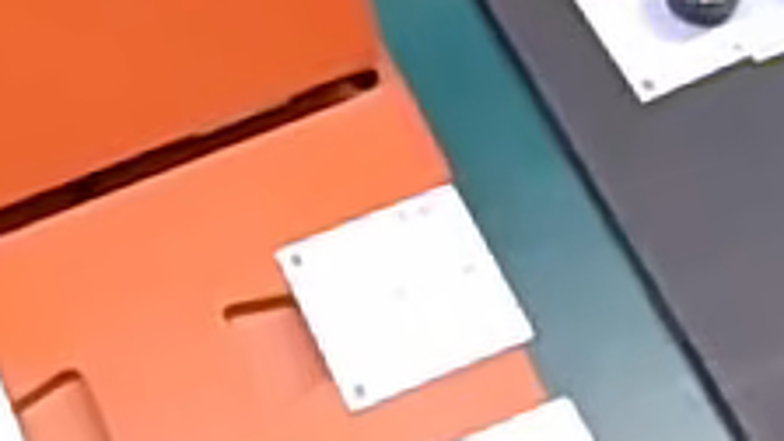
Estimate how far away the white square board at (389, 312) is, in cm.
49.0
